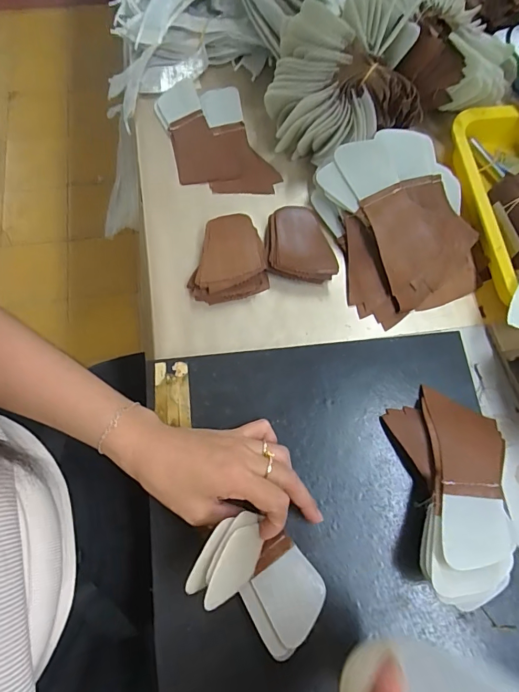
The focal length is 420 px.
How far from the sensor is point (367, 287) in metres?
0.443

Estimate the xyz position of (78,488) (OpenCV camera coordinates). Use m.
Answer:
(-0.174, 0.137, 0.402)

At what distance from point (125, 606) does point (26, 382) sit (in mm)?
229

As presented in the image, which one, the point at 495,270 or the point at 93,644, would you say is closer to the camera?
the point at 93,644

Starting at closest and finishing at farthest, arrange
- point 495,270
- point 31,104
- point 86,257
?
point 495,270, point 86,257, point 31,104

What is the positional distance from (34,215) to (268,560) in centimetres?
134.1

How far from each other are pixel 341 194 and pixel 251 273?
0.402 feet

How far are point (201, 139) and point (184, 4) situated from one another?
0.175 metres

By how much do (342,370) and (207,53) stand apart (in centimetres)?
43.2

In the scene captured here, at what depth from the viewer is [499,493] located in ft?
1.069

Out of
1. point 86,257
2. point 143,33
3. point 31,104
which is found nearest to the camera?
point 143,33

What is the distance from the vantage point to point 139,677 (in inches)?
16.61

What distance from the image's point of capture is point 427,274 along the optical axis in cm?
44.0

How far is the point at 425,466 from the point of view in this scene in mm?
355

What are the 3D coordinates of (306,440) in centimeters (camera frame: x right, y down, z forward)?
(4.2, 8.4, 37.4)

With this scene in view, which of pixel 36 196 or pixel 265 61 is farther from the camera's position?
pixel 36 196

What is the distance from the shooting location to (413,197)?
1.404 feet

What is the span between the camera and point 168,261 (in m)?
0.448

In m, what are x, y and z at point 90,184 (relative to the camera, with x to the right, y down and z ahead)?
(-0.521, -0.498, 1.291)

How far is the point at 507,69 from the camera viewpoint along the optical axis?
50.8 centimetres

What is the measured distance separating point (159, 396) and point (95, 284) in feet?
3.108

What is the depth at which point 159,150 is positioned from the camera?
1.617 ft

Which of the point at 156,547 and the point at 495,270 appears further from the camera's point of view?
the point at 495,270
